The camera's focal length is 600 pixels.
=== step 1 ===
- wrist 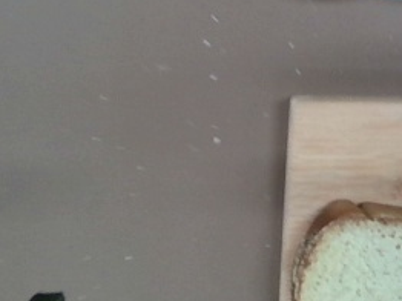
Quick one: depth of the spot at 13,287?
0.459 m
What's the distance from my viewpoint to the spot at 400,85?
0.401 m
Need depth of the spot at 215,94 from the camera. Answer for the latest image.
0.407 m
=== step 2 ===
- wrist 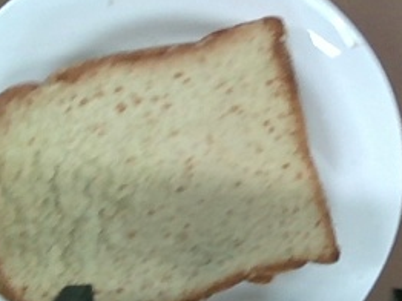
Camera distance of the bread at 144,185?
0.261 m
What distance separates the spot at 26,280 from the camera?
0.270 m
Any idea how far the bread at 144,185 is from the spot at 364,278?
0.129 m
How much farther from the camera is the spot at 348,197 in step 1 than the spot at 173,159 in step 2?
0.154 m
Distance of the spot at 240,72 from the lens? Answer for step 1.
0.401 m
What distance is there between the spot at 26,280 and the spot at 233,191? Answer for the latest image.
0.095 m
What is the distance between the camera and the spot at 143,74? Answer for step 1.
0.403 m
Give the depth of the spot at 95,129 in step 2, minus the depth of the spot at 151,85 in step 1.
-0.145 m
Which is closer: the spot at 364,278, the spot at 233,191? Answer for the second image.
The spot at 233,191
